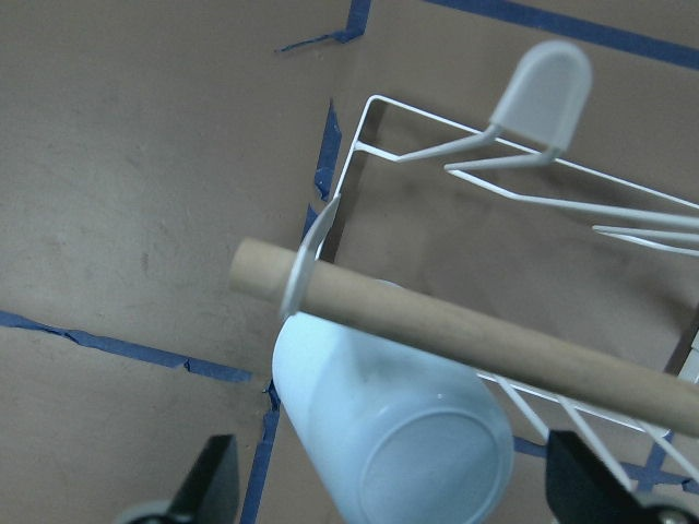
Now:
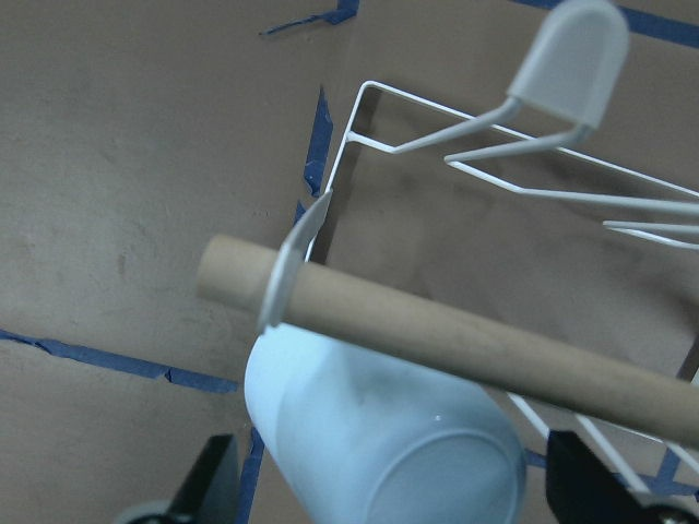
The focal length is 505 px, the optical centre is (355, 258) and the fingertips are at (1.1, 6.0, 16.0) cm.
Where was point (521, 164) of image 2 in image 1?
[516, 172]
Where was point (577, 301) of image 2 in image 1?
[569, 299]
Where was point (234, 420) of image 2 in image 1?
[247, 407]
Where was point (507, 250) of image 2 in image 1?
[503, 252]
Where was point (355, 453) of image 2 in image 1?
[357, 423]
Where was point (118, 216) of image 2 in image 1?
[142, 217]
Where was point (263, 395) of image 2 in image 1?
[286, 372]
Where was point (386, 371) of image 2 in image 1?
[388, 356]
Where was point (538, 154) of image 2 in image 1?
[531, 165]
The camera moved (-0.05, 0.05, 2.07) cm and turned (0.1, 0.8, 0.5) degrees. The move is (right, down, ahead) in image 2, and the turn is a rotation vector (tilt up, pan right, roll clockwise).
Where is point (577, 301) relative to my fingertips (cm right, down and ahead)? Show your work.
In image 1: (569, 299)
Lens distortion: small
With the camera's turn undone = (569, 299) rotated by (-0.1, -0.8, -0.5) degrees = (561, 298)
Shift in x = 561 − 577 = -16 px
Pixels from centre = 561 − 355 = 206 px
Depth = (focal length × move right − pixels from centre × move ahead) ÷ shift = (505 × (-0.05) − 206 × 2.07) ÷ (-16) = (-25.25 − 426.42) ÷ (-16) = -451.67 ÷ (-16) = 28.2 cm
Right of the camera = (x − centre x) × depth ÷ focal length = (577 − 355) × 28.2 ÷ 505 = 12.4 cm
Down from the camera = (y − centre y) × depth ÷ focal length = (301 − 258) × 28.2 ÷ 505 = 2.4 cm
Offset = (right, down, depth) − fingertips = (12.4, 2.4, 28.2) − (1.1, 6.0, 16.0) = (11.3, -3.6, 12.2) cm
Between the fingers? no
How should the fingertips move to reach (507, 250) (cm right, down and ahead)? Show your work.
In image 1: (503, 252)
Lens distortion: small
With the camera's turn undone = (503, 252) rotated by (-0.1, -0.8, -0.5) degrees = (495, 252)
Shift in x = 495 − 507 = -12 px
Pixels from centre = 495 − 355 = 140 px
Depth = (focal length × move right − pixels from centre × move ahead) ÷ shift = (505 × (-0.05) − 140 × 2.07) ÷ (-12) = (-25.25 − 289.8) ÷ (-12) = -315.05 ÷ (-12) = 26.3 cm
Right of the camera = (x − centre x) × depth ÷ focal length = (507 − 355) × 26.3 ÷ 505 = 7.9 cm
Down from the camera = (y − centre y) × depth ÷ focal length = (250 − 258) × 26.3 ÷ 505 = -0.4 cm
Offset = (right, down, depth) − fingertips = (7.9, -0.4, 26.3) − (1.1, 6.0, 16.0) = (6.8, -6.4, 10.3) cm
Between the fingers? no
